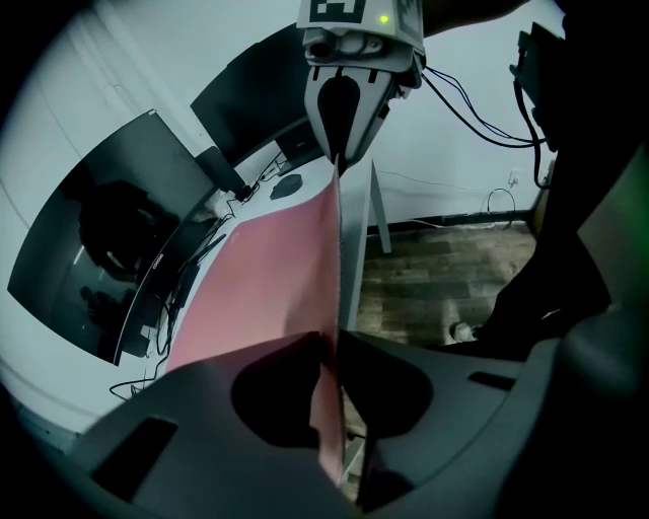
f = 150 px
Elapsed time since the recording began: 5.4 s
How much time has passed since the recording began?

5.4 s

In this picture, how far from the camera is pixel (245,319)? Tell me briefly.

The camera is separated from pixel (245,319) by 16.9 cm.

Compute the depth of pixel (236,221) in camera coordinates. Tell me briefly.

The camera depth at pixel (236,221) is 43.1 cm.

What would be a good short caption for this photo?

Two grippers holding a pink sheet

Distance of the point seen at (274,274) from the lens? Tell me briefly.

The depth of the point seen at (274,274) is 19.4 cm.

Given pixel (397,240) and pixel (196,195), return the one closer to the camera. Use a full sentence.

Of pixel (397,240) and pixel (196,195), the lower depth value goes to pixel (196,195).

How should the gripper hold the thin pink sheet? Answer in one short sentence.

Pinch it gently by its edges and keep it taut so it doesn't crease or slip.

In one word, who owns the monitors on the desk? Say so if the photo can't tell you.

Unknown

